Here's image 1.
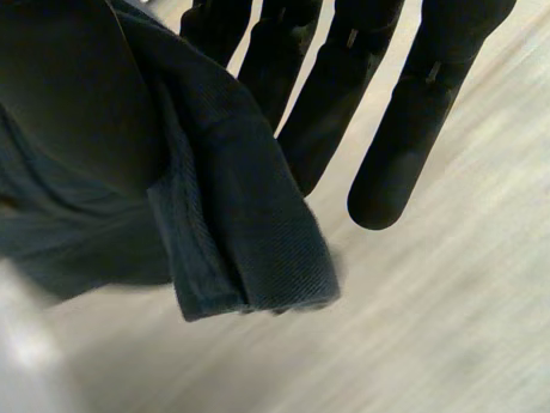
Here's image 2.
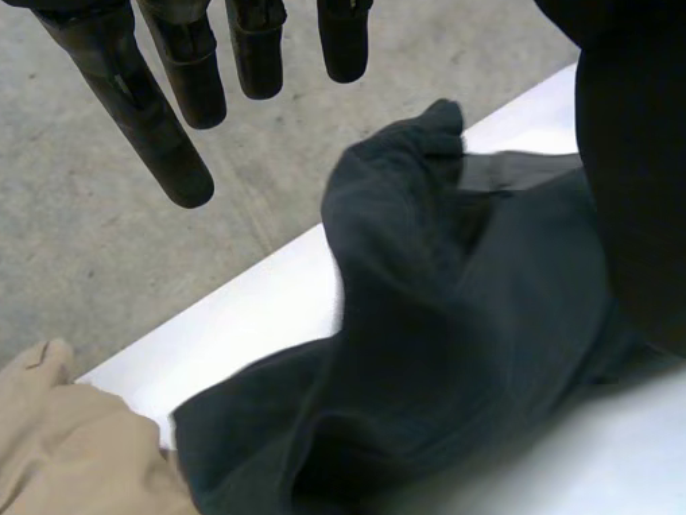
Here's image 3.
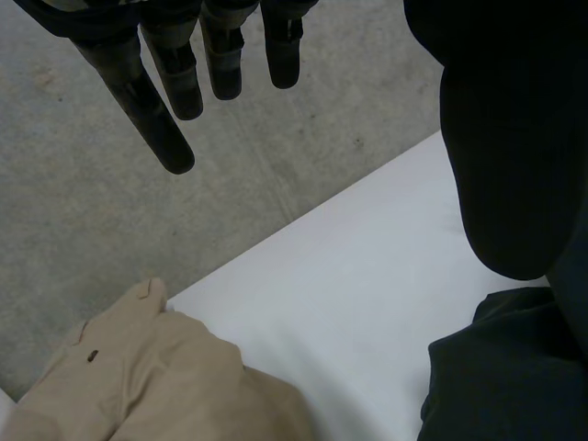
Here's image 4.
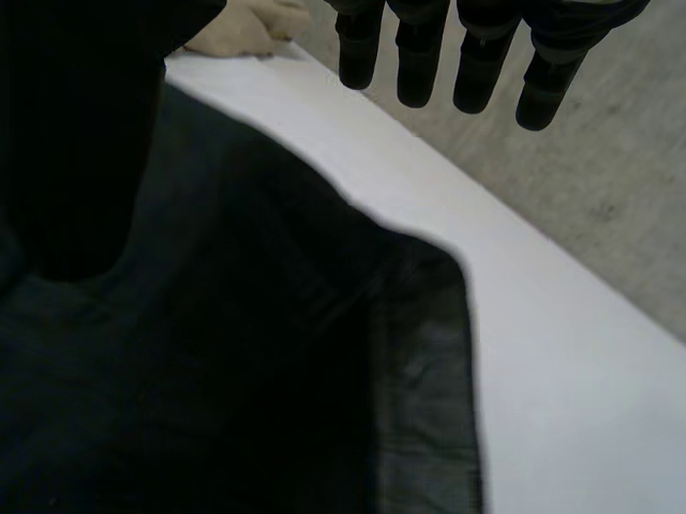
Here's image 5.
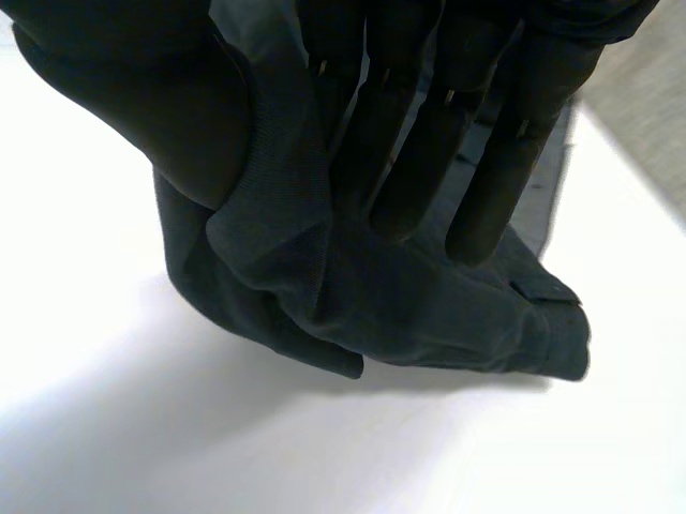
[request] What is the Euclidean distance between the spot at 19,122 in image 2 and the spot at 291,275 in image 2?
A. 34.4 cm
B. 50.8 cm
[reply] A. 34.4 cm
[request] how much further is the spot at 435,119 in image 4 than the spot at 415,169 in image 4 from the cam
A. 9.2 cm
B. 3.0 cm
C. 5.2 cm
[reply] A. 9.2 cm
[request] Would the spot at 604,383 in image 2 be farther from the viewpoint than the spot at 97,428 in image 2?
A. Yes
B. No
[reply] B. No
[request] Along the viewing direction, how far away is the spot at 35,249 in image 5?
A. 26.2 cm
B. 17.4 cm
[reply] A. 26.2 cm
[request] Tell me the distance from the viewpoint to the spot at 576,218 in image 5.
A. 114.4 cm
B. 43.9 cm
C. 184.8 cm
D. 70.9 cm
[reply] B. 43.9 cm
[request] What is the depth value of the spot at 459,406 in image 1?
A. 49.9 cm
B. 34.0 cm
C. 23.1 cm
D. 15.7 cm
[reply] A. 49.9 cm
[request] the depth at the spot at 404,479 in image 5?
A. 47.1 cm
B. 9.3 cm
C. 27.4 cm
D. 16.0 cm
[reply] C. 27.4 cm
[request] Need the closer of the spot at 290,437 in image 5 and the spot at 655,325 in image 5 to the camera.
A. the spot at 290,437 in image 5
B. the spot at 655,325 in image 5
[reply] A. the spot at 290,437 in image 5
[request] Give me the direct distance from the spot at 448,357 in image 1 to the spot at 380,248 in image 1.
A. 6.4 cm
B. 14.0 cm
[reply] B. 14.0 cm
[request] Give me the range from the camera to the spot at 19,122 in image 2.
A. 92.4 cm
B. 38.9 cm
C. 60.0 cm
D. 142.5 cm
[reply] C. 60.0 cm
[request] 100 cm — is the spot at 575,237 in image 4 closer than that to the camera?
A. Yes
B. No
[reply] A. Yes
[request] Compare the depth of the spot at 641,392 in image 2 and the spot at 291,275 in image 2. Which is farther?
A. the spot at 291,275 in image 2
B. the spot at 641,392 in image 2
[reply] A. the spot at 291,275 in image 2
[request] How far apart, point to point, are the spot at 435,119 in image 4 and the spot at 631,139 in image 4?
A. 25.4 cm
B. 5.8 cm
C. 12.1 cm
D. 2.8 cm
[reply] A. 25.4 cm
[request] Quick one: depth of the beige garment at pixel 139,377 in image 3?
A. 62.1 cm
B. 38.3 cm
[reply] B. 38.3 cm
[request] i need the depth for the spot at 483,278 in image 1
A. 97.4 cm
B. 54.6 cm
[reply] B. 54.6 cm
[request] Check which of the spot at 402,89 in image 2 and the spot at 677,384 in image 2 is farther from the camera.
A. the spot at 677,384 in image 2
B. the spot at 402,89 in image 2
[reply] B. the spot at 402,89 in image 2
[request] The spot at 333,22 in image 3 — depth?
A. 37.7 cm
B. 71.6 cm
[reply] B. 71.6 cm
